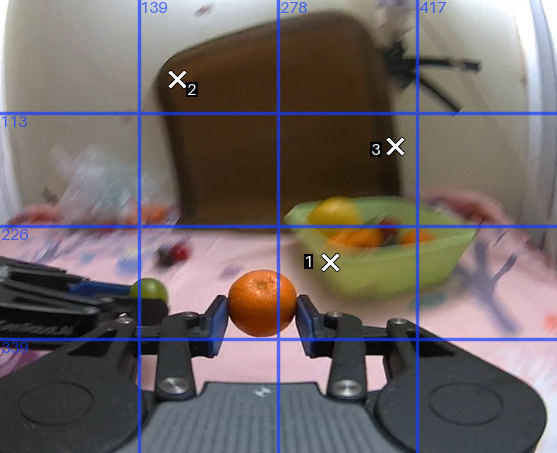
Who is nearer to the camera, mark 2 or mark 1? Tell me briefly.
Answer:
Should be mark 1.
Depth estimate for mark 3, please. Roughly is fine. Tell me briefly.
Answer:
0.40 metres, roughly.
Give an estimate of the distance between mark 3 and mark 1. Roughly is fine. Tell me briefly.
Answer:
The distance is about 0.26 metres.
